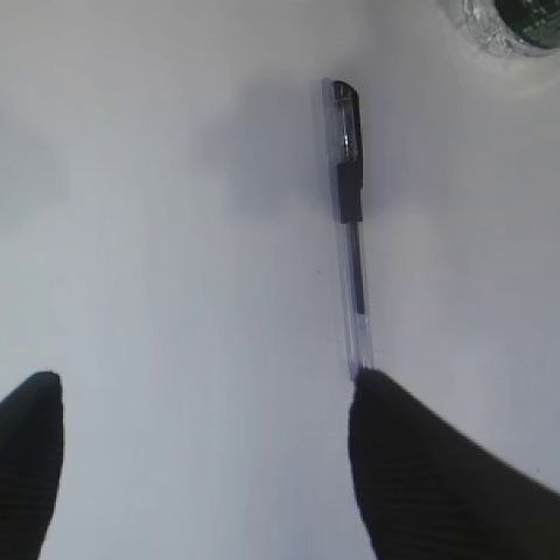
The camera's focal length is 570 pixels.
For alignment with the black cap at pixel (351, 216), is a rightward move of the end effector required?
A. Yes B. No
A
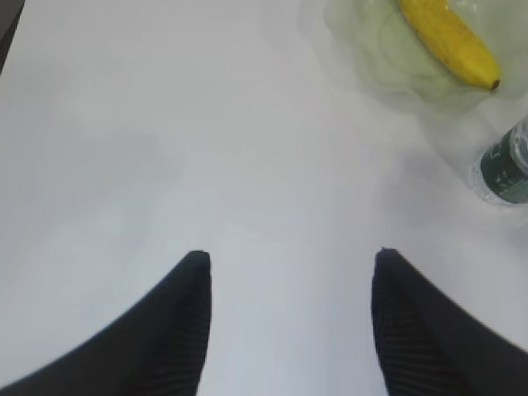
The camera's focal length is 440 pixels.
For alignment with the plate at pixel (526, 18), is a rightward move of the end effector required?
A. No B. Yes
B
